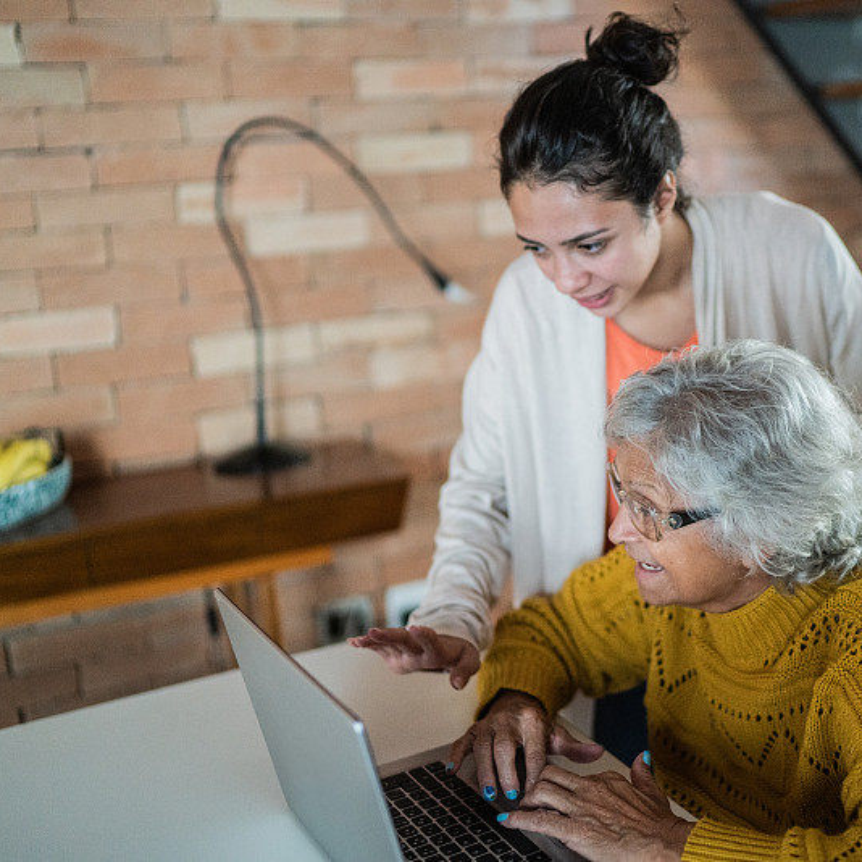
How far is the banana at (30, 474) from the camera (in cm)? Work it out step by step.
Edges: (7, 486), (48, 465)
Real size ~ 9.7 cm
Size in the image = sqrt((48 - 7)**2 + (486 - 465)**2) = 46 px
Focal length ~ 1140 px
Depth = focal length * real size / size in the image = 1140 * 9.7 / 46 = 240.4 cm
